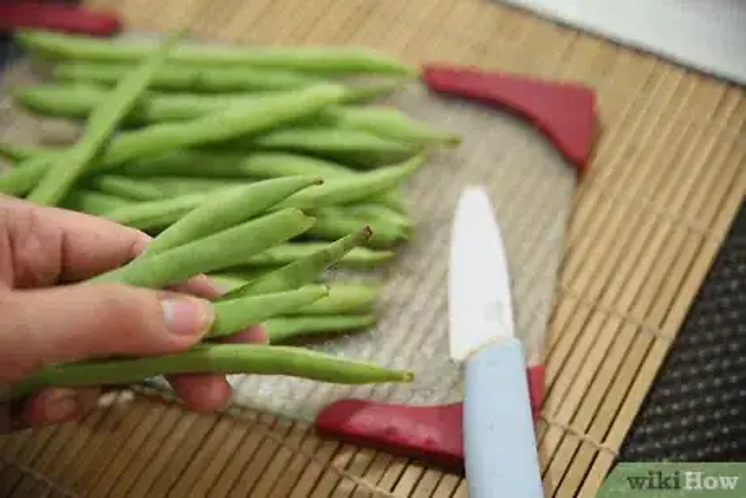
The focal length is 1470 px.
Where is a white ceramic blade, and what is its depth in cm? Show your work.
Pixel: (477, 278)
Edges: (475, 187), (479, 349)
Size in pixels = sqrt((479 - 475)^2 + (349 - 187)^2) = 162 px
True size: about 6.8 cm
Depth = focal length * true size / size in pixels = 1470 * 6.8 / 162 = 61.7 cm
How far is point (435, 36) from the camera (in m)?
0.724
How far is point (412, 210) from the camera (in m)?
0.668
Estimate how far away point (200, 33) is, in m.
0.733
